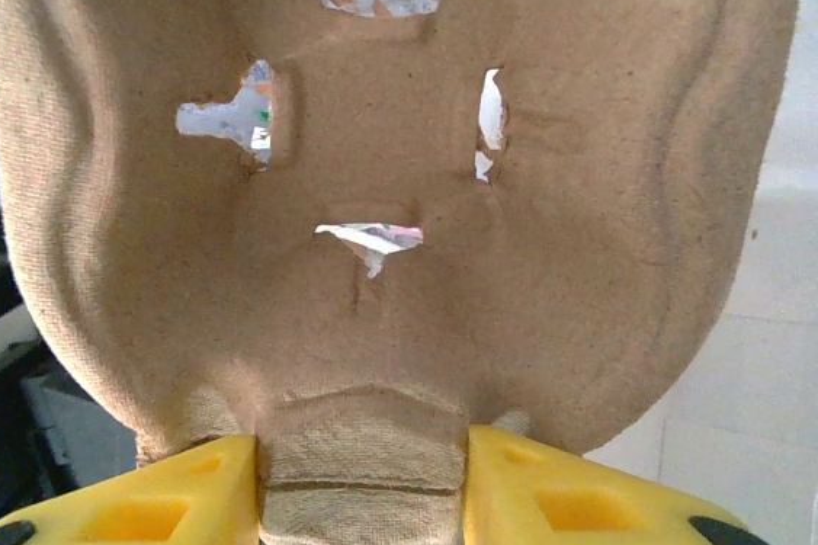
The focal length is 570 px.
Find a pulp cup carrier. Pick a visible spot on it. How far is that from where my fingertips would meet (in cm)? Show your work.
Where the fingertips would meet: at (361, 458), depth ≈ 9.3 cm
Pulp cup carrier: at (368, 112), depth ≈ 11.8 cm
Forward = object depth - fingertip depth = 11.8 - 9.3 = 2.5 cm
Right of the fingertips ≈ 0.2 cm
Down from the fingertips ≈ -6.3 cm
Straight-line distance = √(forward² + right² + down²) = √(2.5² + 0.2² + (-6.3)²) = 6.8 cm
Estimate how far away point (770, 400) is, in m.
0.33
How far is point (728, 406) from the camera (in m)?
0.35
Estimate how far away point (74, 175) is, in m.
0.08
